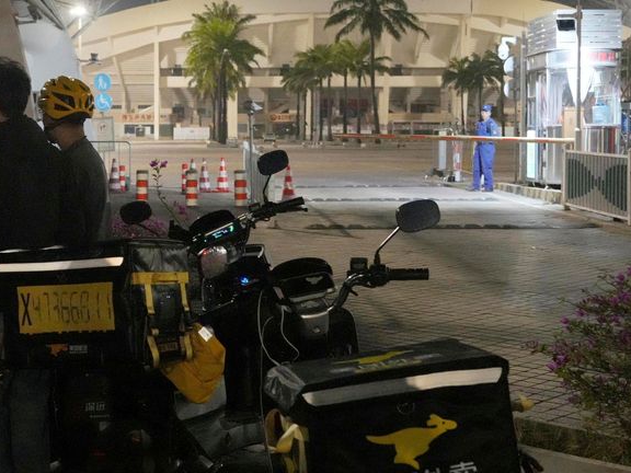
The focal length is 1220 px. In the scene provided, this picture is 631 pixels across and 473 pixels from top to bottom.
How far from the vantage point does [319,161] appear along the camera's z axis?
4247 cm

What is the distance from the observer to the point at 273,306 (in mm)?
4638

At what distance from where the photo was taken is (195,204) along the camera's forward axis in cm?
2122

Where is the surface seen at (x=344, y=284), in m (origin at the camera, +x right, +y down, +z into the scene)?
(0.10, 0.17, 4.40)

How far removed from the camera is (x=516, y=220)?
708 inches

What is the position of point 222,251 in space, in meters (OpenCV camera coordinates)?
(-0.35, 0.06, 4.66)

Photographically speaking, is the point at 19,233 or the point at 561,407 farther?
the point at 561,407

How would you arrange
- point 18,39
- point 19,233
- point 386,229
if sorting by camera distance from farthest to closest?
point 386,229 > point 18,39 > point 19,233

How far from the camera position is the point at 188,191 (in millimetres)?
20940

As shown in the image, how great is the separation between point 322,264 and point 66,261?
113cm

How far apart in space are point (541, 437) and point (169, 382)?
6.77 ft

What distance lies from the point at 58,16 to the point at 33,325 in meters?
15.8

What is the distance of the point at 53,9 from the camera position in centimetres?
1820

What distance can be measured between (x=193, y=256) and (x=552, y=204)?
16.8 meters

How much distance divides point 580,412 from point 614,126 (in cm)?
1768

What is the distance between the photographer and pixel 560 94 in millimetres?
24102

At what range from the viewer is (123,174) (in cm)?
2649

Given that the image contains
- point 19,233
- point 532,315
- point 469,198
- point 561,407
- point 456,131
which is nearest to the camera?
point 19,233

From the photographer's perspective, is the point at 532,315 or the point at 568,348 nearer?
the point at 568,348

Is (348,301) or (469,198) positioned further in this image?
(469,198)

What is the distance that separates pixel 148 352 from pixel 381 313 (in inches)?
236

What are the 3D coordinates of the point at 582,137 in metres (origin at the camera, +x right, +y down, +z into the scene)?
(5.02, -1.87, 22.90)

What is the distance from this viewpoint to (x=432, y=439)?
11.2 feet
